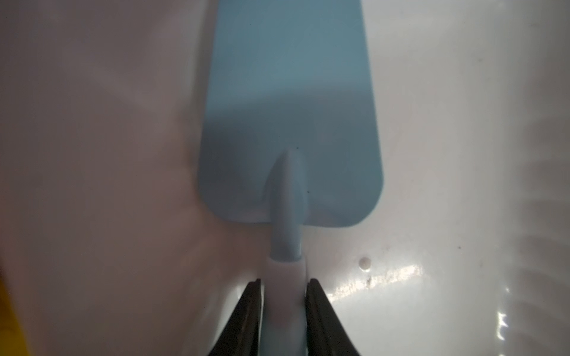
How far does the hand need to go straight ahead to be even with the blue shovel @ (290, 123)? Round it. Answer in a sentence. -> Moving straight along its axis, the tool tip reaches the level of the blue shovel @ (290, 123) after 0.03 meters.
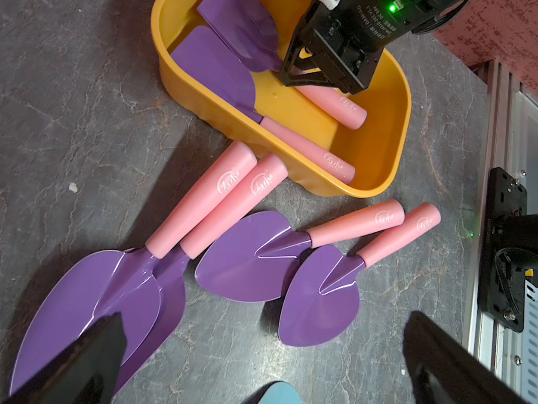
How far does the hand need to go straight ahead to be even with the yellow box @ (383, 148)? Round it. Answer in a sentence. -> Moving straight along its axis, the tool tip reaches the level of the yellow box @ (383, 148) after 0.21 meters.
